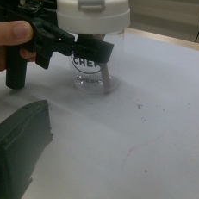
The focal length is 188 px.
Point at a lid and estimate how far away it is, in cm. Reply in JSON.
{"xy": [93, 13], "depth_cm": 17.7}
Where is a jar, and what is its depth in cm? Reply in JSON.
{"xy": [96, 76], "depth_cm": 22.5}
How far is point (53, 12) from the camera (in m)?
0.21
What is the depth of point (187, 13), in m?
1.32
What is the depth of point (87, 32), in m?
0.18
